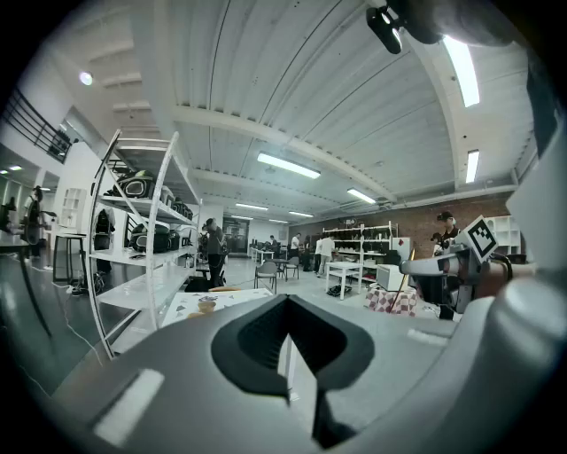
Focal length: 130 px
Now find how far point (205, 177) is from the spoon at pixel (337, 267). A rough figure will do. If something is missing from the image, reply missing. missing
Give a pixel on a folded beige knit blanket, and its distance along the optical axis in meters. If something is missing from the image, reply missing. missing
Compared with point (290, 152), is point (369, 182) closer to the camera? nope
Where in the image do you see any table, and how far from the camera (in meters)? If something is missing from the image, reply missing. (190, 306), 0.7 m
